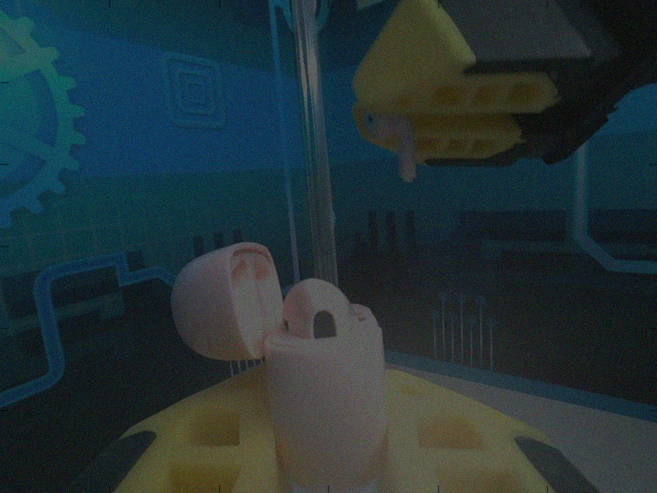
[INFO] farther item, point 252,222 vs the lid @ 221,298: point 252,222
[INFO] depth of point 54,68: 49.9 cm
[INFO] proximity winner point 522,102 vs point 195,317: point 195,317
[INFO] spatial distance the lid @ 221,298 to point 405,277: 77.5 cm
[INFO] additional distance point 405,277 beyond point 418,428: 75.3 cm
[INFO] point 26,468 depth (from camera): 48.5 cm
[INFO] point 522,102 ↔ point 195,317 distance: 12.1 cm
